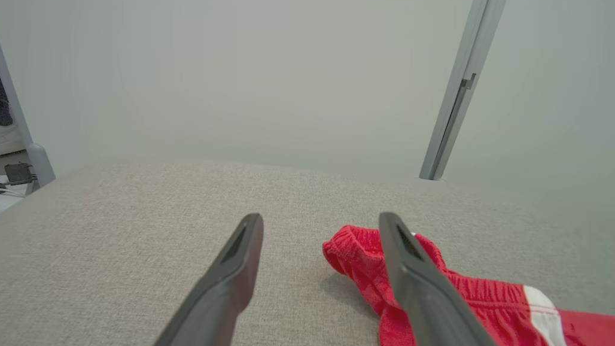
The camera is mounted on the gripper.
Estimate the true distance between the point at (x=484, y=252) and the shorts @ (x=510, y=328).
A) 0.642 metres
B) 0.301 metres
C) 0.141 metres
C
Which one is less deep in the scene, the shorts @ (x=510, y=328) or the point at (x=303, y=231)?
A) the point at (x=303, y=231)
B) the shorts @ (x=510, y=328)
B
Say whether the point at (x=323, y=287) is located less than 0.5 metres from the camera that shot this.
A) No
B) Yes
B
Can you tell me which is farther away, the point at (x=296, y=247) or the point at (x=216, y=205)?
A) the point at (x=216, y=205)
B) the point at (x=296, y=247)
A
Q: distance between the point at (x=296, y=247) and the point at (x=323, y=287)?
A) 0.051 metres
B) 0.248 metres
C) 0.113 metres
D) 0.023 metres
A
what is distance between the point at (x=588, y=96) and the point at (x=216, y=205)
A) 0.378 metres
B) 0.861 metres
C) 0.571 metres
B
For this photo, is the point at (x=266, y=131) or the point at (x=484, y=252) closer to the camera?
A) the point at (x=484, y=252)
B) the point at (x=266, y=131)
A
